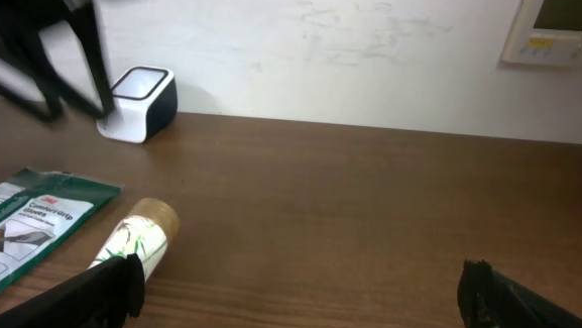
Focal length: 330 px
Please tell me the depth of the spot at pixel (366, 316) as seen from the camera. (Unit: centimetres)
Estimated at 27.8 centimetres.

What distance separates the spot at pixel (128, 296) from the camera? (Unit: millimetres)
Maybe 94 millimetres.

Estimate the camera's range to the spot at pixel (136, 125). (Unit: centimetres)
I'd say 49.7 centimetres.

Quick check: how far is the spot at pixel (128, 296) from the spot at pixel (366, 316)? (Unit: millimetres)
Just about 232 millimetres.

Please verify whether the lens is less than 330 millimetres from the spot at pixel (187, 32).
nope

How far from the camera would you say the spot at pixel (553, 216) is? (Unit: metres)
Estimated at 0.416 metres.

